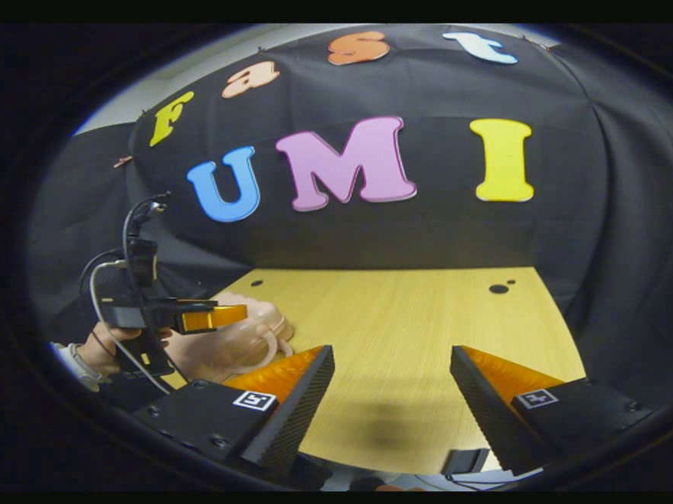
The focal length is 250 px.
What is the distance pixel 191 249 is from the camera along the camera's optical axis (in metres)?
0.992

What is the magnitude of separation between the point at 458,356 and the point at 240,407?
12.6 centimetres

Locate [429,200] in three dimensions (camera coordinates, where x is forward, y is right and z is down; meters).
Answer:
(0.627, 0.252, -0.165)

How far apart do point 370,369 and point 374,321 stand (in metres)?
0.169

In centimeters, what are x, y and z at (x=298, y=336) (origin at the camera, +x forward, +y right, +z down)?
(58.2, -10.3, 24.1)

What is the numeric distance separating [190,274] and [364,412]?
3.412 feet

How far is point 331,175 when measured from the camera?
0.675 metres

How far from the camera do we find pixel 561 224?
0.498 m

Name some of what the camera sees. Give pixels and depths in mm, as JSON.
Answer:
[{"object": "suitcase", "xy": [239, 342], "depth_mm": 428}]

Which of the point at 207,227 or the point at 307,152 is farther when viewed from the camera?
the point at 207,227

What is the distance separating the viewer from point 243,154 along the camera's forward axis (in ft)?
2.377

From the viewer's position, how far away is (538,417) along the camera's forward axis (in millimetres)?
42

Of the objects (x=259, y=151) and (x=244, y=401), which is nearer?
(x=244, y=401)

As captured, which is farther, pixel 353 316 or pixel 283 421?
pixel 353 316

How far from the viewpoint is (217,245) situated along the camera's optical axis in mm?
957

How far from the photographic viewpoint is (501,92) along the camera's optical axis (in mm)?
397

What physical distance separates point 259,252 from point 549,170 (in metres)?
1.063

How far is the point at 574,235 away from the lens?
489 millimetres
